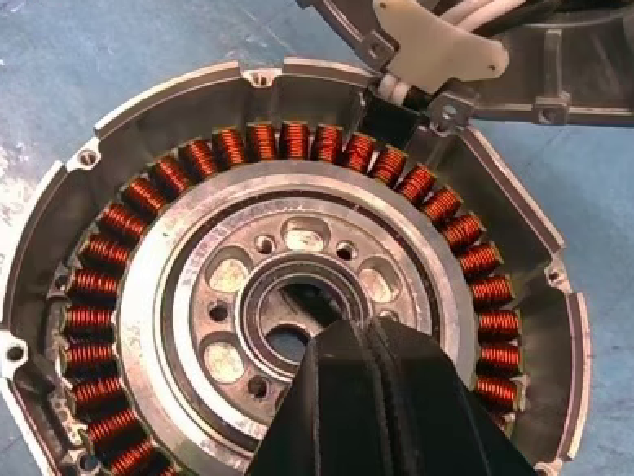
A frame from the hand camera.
Input: Find the distance between the spot at pixel (431, 225) and the camera. Report lengths in m. Number only.
Output: 0.12
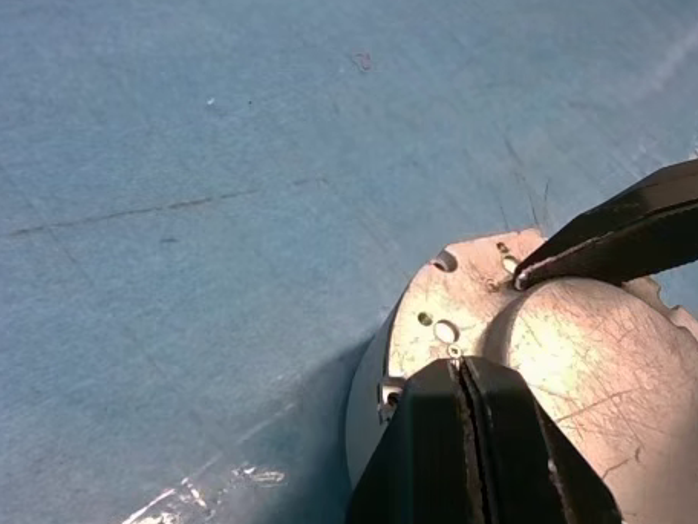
Input: Find the distance between the spot at pixel (45, 242) and the camera. Report lengths in m. Number only.
Output: 0.14
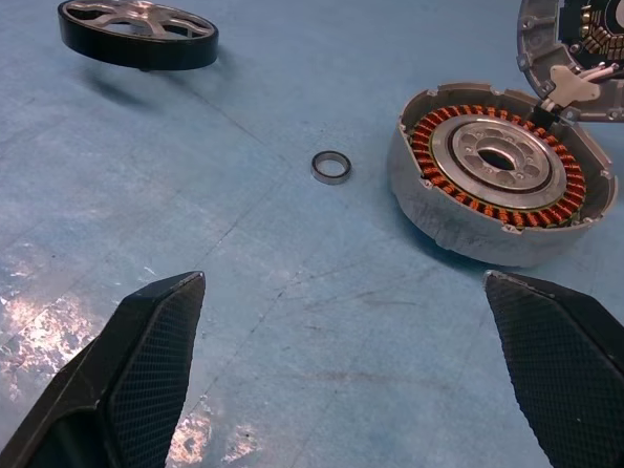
Input: Find the distance between the spot at pixel (315, 358) and the camera. Report lengths in m. Number only.
Output: 0.15
